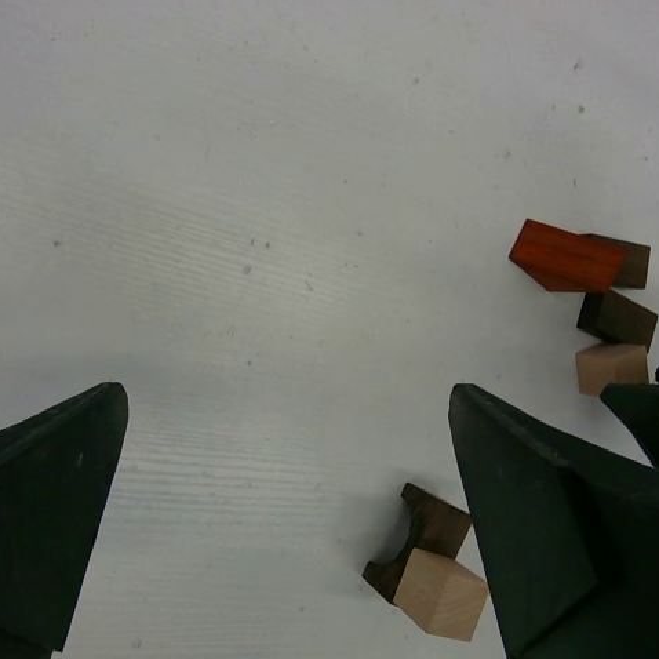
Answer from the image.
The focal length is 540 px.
For the dark block near (x=611, y=317) versus the tan block near (x=439, y=593), the item nearer the tool tip is the tan block.
The fingertips would draw even with the tan cube near (x=601, y=363) after a forward move of 13.3 cm.
Distance from the fingertips to the red block near (x=565, y=259): 24.5 cm.
The lateral move that lines the hand up with the tan cube near (x=601, y=363) is 19.7 cm to the right.
